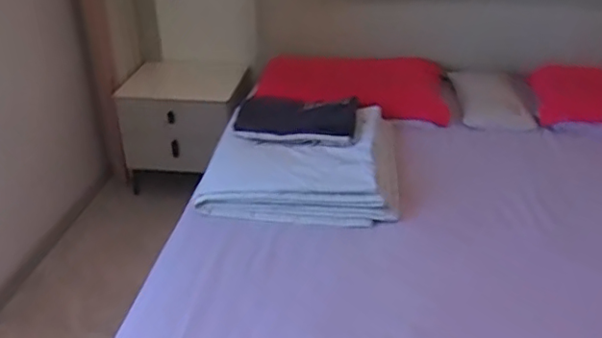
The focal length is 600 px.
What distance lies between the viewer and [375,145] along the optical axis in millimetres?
1843

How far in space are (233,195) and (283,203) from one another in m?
0.14

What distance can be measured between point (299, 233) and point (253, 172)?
0.724ft

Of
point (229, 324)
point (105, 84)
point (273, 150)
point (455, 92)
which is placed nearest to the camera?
point (229, 324)

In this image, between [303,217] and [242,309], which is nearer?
[242,309]

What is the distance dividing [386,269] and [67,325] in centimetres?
117.6

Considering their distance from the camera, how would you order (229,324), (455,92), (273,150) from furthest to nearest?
(455,92) > (273,150) > (229,324)

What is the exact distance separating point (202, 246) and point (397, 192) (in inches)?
24.75

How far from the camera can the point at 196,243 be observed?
4.835 ft

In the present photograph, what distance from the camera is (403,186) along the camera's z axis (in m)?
1.81

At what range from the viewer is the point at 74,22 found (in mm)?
2370

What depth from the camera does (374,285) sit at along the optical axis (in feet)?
4.68

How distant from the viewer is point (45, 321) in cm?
197.6

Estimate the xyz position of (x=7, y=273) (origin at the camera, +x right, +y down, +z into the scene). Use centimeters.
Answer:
(-97.2, 34.5, 198.2)

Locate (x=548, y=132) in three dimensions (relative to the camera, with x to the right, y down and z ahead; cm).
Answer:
(87.0, -13.0, 210.5)

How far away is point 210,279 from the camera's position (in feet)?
4.35

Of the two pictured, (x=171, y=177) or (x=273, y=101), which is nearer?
(x=273, y=101)

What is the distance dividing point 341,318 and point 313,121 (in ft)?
2.78

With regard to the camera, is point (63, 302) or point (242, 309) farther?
point (63, 302)

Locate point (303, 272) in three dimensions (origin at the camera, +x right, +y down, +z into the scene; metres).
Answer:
(0.006, 0.247, 1.428)

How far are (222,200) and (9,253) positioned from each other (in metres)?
0.90

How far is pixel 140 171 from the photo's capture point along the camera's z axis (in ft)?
9.25

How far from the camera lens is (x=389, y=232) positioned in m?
1.56
